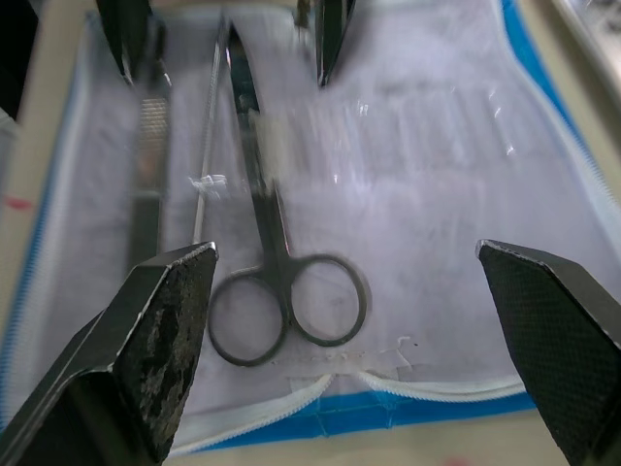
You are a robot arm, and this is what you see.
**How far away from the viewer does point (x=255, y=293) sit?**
10.8 cm

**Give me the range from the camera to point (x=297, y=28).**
15.1 cm

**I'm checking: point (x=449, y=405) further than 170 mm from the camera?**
nope

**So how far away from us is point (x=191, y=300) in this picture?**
8.0 cm

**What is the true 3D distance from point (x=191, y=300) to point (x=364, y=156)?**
7.4 cm

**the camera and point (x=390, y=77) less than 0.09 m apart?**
nope

